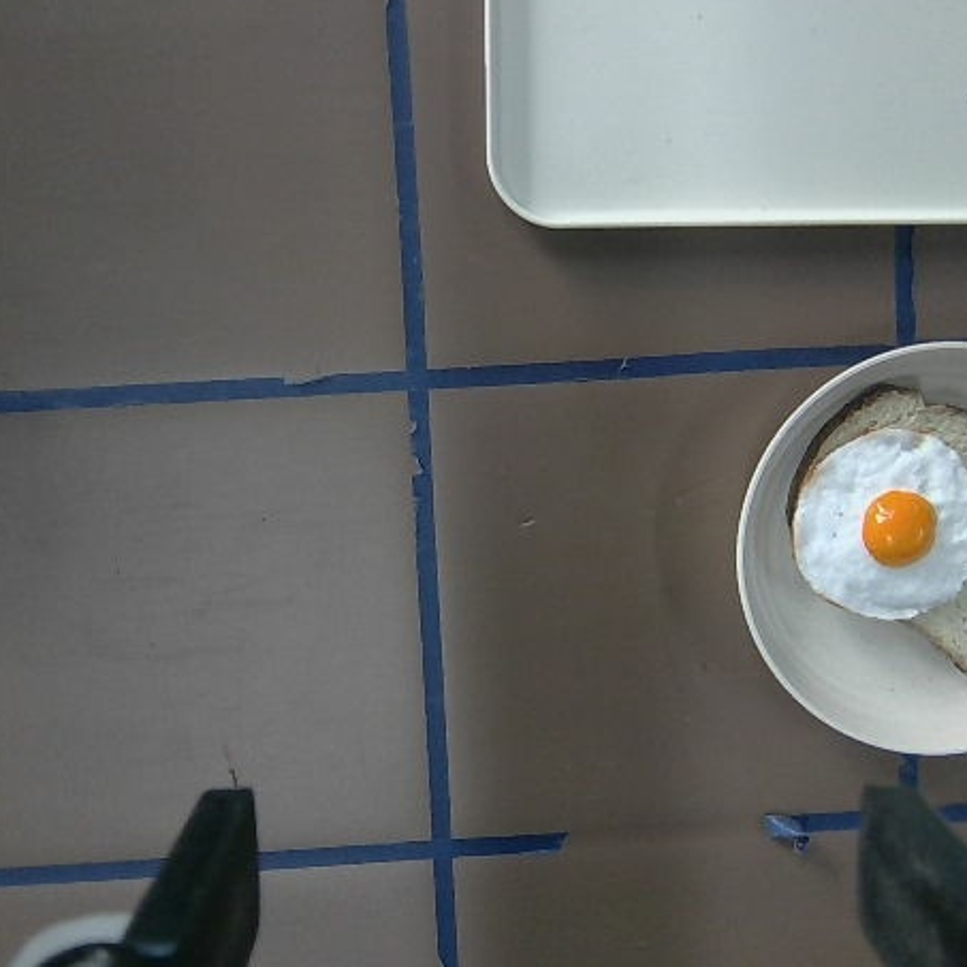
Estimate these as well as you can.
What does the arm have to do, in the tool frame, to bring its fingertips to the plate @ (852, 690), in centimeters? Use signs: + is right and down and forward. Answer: 17.3, 9.4, 32.3
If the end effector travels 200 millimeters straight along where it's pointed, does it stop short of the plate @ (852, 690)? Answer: yes
